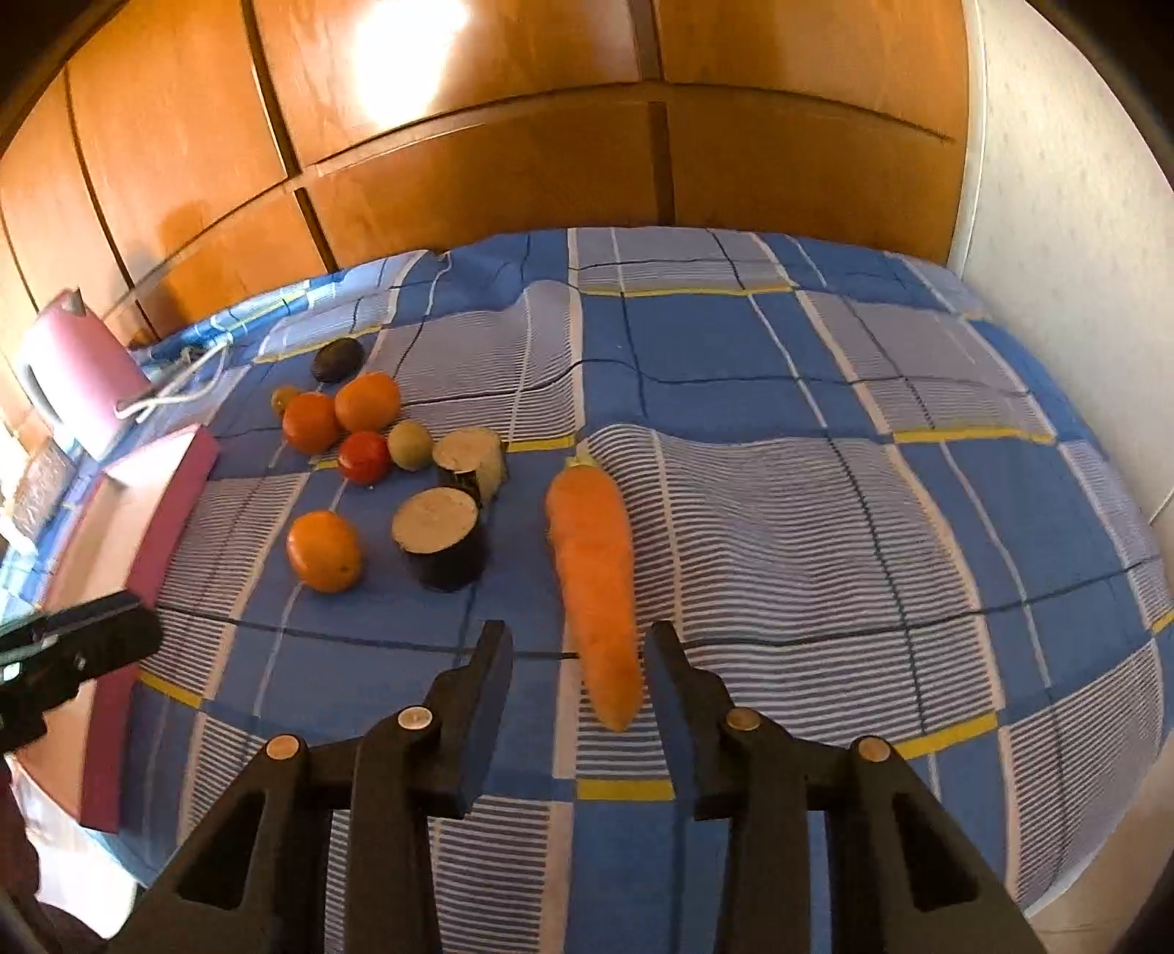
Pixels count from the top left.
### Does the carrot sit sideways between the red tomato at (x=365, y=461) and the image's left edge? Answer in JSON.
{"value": "no"}

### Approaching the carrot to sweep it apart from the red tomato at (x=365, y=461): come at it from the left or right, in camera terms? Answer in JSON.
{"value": "left"}

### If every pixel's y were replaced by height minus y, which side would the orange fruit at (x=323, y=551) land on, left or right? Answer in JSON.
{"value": "left"}

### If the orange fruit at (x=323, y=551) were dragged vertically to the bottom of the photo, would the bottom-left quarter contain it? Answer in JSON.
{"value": "yes"}

